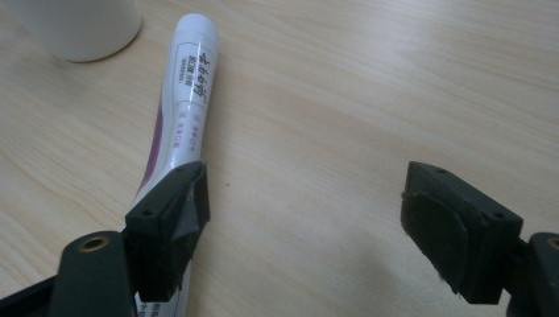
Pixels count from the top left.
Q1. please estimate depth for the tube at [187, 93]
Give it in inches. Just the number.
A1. 5.5

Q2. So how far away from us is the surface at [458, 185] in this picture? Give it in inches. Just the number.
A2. 3.0

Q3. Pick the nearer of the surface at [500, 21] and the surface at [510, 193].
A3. surface at [510, 193]

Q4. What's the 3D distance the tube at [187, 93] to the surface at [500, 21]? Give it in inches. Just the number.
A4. 8.4

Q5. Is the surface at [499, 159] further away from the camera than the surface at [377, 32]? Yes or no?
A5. no

